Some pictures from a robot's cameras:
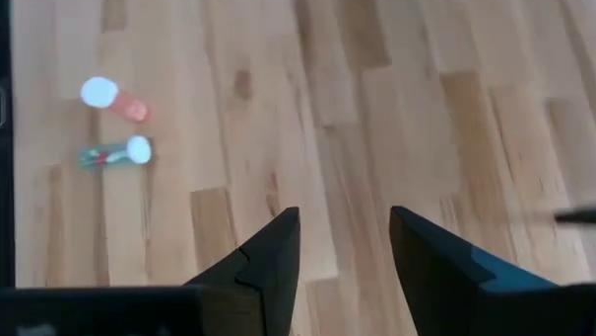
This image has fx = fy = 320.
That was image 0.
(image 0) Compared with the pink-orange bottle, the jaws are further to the right in the image.
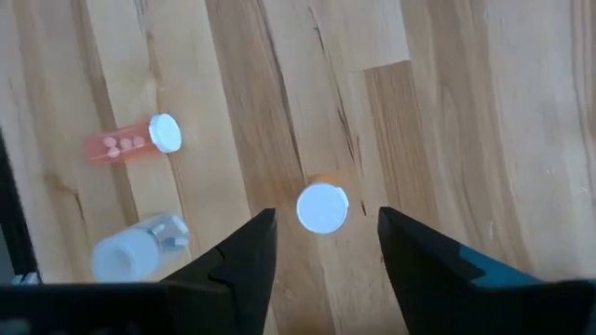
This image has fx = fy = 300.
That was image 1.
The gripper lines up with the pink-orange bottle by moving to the left.
